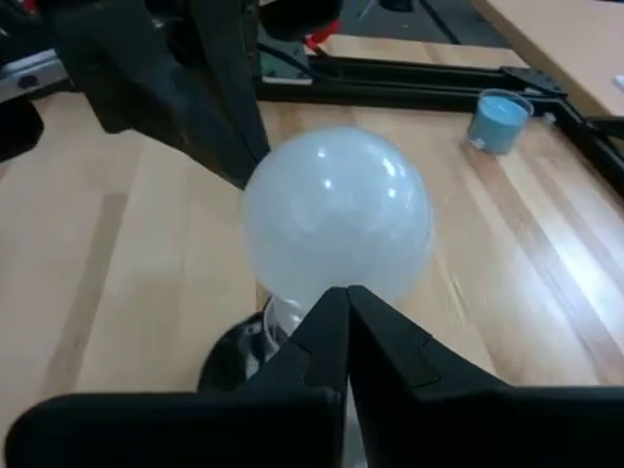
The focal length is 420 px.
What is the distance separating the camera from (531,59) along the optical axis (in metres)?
0.614

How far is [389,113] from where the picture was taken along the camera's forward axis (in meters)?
0.435

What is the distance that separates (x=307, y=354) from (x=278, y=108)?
38.0 centimetres

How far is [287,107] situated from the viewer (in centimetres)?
42.1

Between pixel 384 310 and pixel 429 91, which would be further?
pixel 429 91

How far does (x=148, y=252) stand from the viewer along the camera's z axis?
0.911ft

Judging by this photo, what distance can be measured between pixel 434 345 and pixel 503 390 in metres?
0.033

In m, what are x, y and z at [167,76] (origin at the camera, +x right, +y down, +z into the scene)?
(-0.048, -0.053, 0.141)

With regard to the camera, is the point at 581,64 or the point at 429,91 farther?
the point at 581,64

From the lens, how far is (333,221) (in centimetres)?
12.2

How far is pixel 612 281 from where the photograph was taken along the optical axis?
0.307 meters

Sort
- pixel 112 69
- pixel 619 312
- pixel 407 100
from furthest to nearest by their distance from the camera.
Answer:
1. pixel 407 100
2. pixel 619 312
3. pixel 112 69

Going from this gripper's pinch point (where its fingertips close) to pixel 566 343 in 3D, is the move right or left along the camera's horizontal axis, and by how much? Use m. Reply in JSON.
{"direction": "right", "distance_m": 0.148}

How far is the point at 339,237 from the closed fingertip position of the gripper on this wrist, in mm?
22

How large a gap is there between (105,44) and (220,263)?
16.5 cm

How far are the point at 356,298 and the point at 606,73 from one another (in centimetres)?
65.0

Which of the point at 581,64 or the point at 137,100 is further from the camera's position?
the point at 581,64

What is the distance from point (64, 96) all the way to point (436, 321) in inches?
14.94

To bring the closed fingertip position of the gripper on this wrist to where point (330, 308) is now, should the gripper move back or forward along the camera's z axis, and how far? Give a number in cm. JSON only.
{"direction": "back", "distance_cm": 2.0}

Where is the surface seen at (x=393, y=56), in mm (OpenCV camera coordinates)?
(104, -227, 538)

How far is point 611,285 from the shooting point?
0.303 metres

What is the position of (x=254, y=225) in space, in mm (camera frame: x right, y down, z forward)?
(-18, -3, 132)

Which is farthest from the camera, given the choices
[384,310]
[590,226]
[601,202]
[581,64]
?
[581,64]

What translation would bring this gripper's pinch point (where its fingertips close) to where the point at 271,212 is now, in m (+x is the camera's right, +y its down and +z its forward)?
(-0.024, -0.024, 0.019)

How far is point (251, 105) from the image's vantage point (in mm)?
146

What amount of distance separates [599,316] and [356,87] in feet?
0.957

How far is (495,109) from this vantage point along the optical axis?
39.5cm
